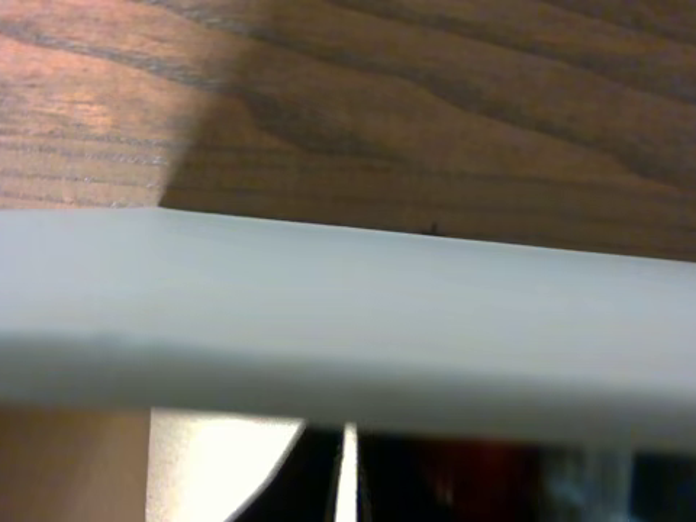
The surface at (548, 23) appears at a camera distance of 11.5 centimetres.
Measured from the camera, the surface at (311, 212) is 11.9 centimetres away.
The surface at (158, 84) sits 11.5 centimetres from the camera.
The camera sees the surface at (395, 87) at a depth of 11.6 centimetres.
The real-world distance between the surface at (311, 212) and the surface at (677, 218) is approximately 9.4 centimetres.
